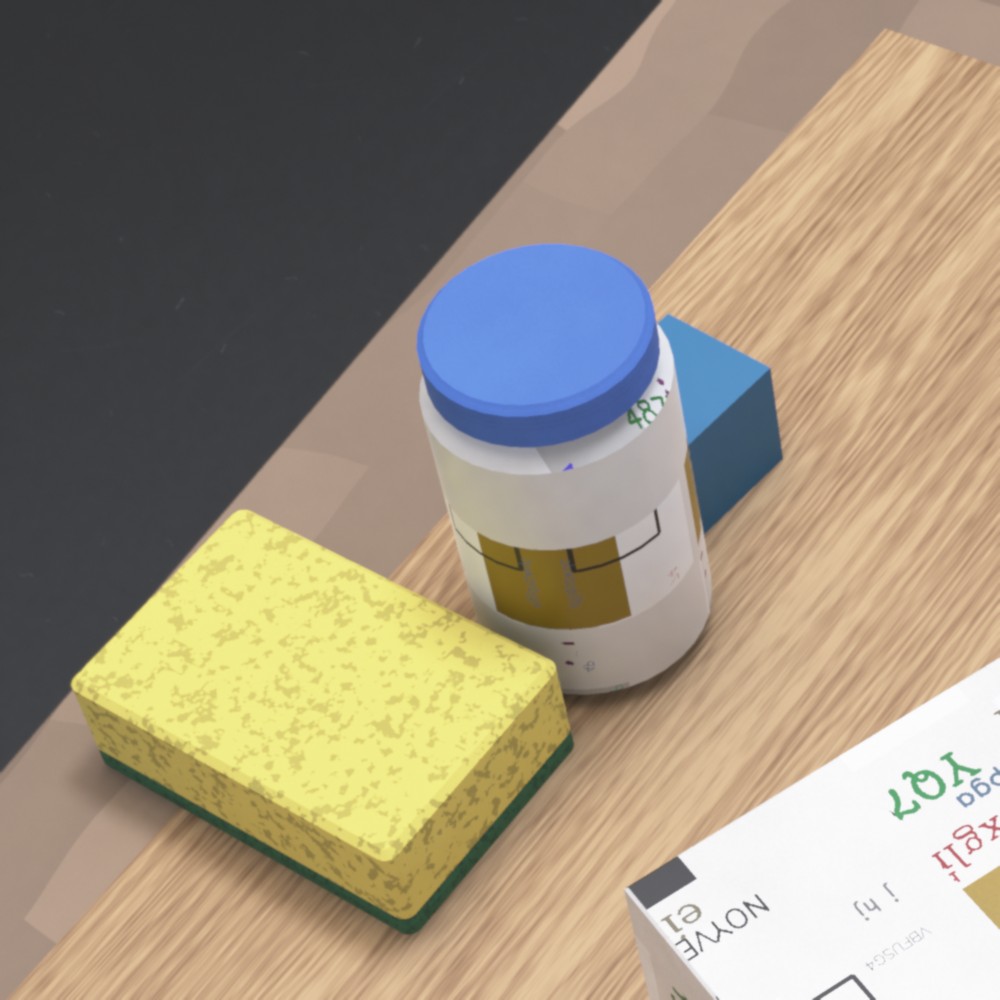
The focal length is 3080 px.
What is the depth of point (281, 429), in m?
2.046
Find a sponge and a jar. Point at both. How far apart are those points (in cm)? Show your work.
Sponge: pixel (327, 718), depth ≈ 78.3 cm
Jar: pixel (566, 463), depth ≈ 74.8 cm
Offset in the image plane ≈ 8.8 cm
Depth offset = 78.3 - 74.8 = 3.5 cm
Distance = √(offset in the image plane² + depth offset²) = √(8.8² + 3.5²) = 9.5 cm
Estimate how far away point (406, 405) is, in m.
0.903
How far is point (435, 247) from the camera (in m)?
2.140
